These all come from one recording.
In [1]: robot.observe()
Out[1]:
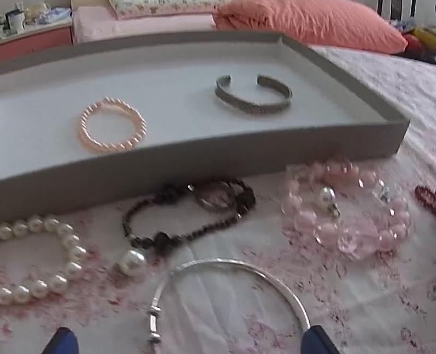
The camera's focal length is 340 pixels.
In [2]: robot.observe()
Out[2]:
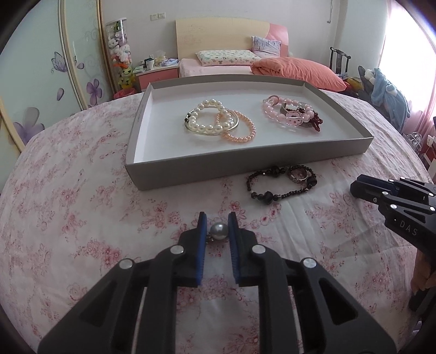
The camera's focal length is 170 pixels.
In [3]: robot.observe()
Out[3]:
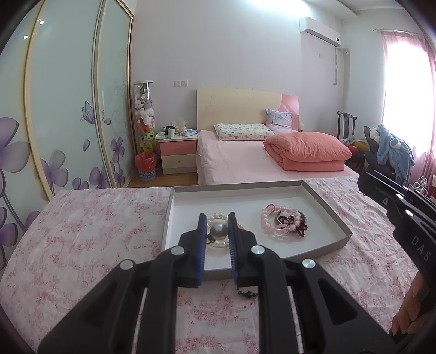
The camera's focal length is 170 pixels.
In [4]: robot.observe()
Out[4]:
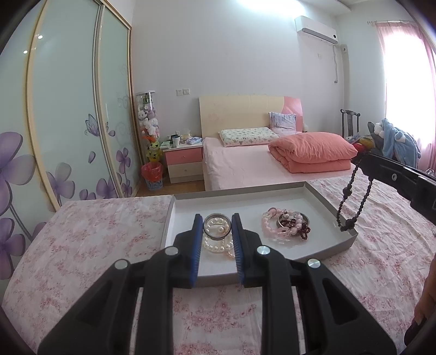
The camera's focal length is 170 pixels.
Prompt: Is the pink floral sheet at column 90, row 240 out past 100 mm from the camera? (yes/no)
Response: Yes

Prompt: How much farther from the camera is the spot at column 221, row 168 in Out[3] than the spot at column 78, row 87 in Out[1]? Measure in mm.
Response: 930 mm

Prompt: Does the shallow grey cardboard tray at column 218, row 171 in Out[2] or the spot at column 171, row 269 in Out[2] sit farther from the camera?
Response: The shallow grey cardboard tray at column 218, row 171 in Out[2]

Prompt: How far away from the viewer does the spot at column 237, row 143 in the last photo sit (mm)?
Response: 1773 mm

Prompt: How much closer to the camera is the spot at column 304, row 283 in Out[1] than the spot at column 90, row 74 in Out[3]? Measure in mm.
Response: 712 mm

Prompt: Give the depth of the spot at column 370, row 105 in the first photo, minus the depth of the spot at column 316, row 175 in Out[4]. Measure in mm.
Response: -837 mm

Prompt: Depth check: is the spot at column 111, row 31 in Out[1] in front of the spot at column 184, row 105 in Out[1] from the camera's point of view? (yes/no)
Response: No

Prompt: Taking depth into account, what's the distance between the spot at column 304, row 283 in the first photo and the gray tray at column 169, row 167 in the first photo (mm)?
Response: 91 mm

